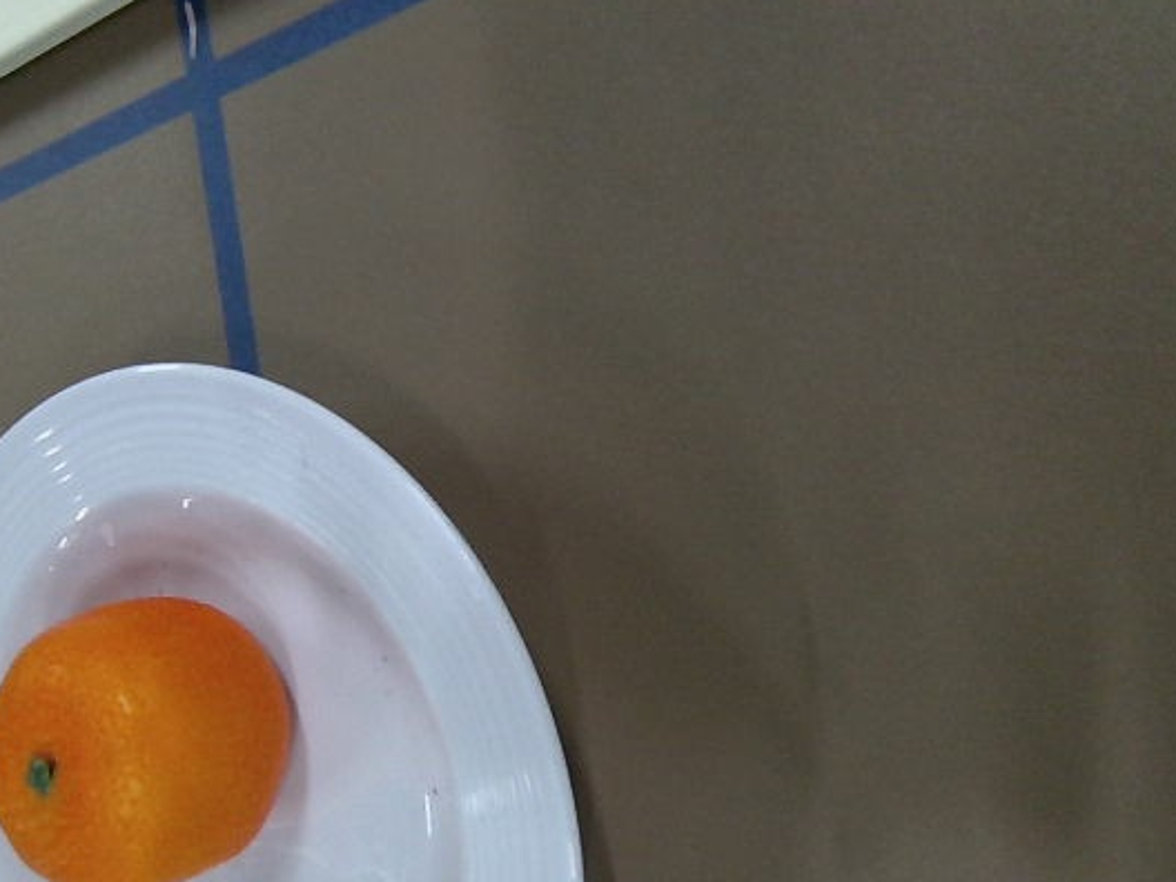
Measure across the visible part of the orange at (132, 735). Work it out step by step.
Real size ≈ 6.9 cm
Opposite edges: (73, 617), (201, 872)
Size in pixels = √((201 - 73)² + (872 - 617)²) = 285 px
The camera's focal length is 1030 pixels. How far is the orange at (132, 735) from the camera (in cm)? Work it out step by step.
Distance = focal length × real size / size in pixels = 1030 × 6.9 / 285 = 24.9 cm
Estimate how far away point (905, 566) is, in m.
0.201
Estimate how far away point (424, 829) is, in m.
0.250
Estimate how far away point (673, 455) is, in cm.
22.2
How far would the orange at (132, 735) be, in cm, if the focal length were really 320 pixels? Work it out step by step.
Distance = focal length × real size / size in pixels = 320 × 6.9 / 285 = 7.7 cm
